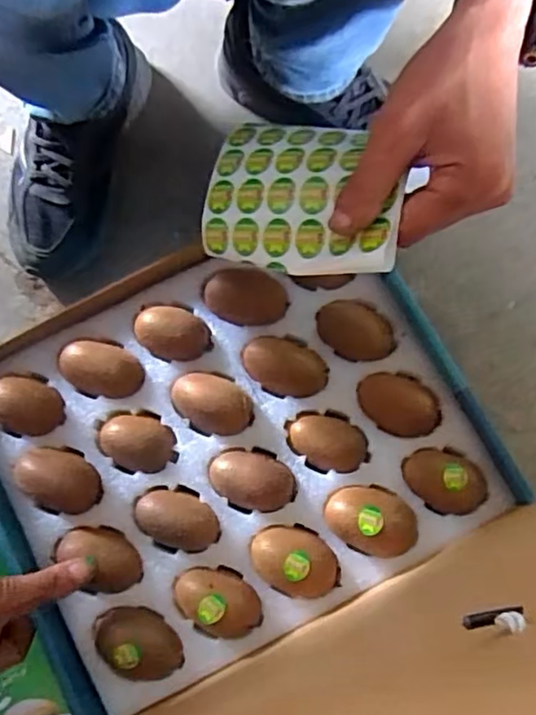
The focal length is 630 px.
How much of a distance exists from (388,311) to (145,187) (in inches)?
13.30

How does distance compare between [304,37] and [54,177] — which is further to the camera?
[54,177]

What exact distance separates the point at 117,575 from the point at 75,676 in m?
0.076

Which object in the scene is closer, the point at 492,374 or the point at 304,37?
the point at 304,37

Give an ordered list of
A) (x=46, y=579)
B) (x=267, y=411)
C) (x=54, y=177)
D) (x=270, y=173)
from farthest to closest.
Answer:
(x=54, y=177) → (x=267, y=411) → (x=46, y=579) → (x=270, y=173)

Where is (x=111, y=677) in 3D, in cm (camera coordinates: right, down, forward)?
(-11.8, 24.1, 47.2)

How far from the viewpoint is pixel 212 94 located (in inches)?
28.65

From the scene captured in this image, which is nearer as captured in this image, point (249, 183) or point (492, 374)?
point (249, 183)

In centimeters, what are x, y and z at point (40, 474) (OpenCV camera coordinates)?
(-18.0, 9.3, 49.7)

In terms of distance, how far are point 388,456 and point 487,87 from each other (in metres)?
0.288

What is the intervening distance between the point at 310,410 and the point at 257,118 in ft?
1.244

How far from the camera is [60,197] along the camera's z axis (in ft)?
2.039

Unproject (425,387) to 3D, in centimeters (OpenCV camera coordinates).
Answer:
(13.0, 2.5, 51.5)

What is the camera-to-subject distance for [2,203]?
0.684 m

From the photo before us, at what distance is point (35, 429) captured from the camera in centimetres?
50.5

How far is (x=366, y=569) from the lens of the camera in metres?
0.486

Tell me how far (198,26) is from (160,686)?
2.250ft

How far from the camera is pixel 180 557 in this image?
1.613ft

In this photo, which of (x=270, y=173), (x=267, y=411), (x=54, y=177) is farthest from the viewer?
(x=54, y=177)

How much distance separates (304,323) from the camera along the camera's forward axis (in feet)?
1.733

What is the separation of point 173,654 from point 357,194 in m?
0.364

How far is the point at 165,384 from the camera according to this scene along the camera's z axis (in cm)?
52.1

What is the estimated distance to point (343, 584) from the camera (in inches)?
19.08
